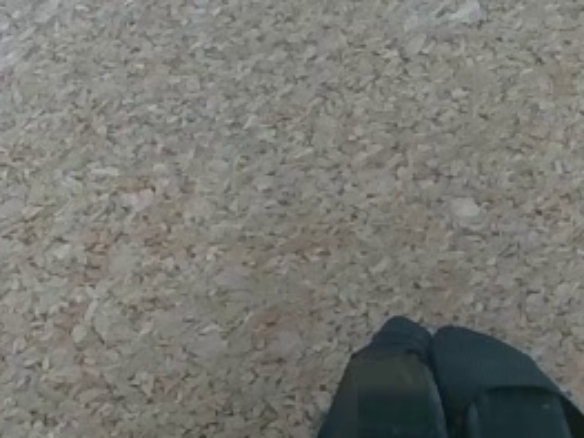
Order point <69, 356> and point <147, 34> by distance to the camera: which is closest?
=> point <69, 356>
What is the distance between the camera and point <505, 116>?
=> 12.4 centimeters
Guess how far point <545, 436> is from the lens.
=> 7.1 centimeters
